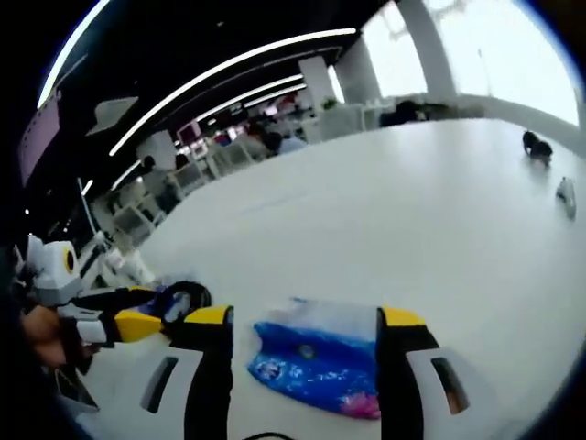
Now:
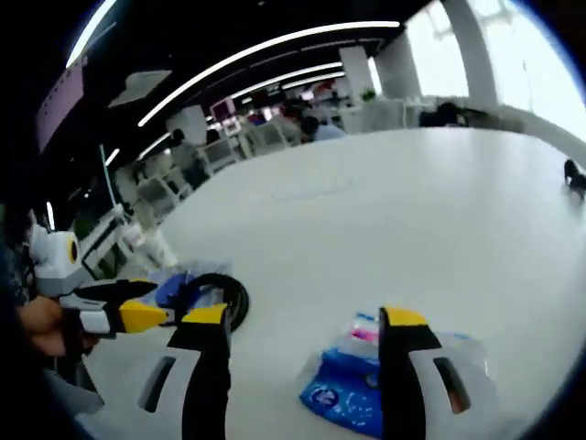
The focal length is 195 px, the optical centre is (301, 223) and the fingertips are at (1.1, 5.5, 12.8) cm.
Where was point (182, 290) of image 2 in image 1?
[159, 298]
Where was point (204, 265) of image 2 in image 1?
[176, 276]
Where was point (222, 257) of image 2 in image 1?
[191, 267]
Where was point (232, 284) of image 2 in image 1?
[197, 289]
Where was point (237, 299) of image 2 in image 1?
[200, 303]
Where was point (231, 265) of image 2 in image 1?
[196, 273]
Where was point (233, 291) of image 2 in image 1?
[197, 295]
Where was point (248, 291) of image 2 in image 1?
[212, 295]
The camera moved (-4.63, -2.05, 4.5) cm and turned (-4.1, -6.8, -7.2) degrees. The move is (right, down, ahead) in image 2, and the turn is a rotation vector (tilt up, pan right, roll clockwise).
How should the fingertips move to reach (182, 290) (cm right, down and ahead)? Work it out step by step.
Same point in image 1: (159, 298)
Lens distortion: too large to triangulate
Estimated depth ≈ 23.6 cm
Right of the camera ≈ -17.6 cm
Down from the camera ≈ 9.8 cm
Offset = (right, down, depth) - fingertips = (-17.6, 9.8, 23.6) - (1.1, 5.5, 12.8) = (-18.7, 4.3, 10.8) cm
Between the fingers? no
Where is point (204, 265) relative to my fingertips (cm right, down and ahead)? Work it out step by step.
Same point in image 1: (176, 276)
Lens distortion: too large to triangulate
Estimated depth ≈ 30.2 cm
Right of the camera ≈ -16.8 cm
Down from the camera ≈ 7.3 cm
Offset = (right, down, depth) - fingertips = (-16.8, 7.3, 30.2) - (1.1, 5.5, 12.8) = (-17.9, 1.8, 17.4) cm
Between the fingers? no
